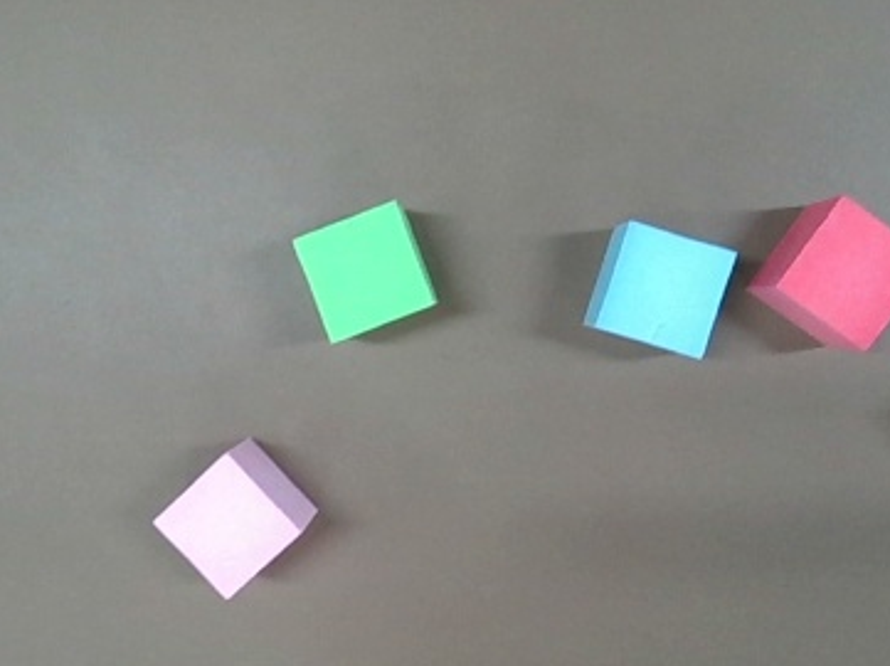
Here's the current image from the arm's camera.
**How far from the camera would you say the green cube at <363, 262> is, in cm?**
51 centimetres

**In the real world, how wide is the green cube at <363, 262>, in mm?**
63 millimetres

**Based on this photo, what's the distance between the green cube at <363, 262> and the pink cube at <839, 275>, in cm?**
25 centimetres

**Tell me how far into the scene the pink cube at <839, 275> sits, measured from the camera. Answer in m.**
0.51 metres

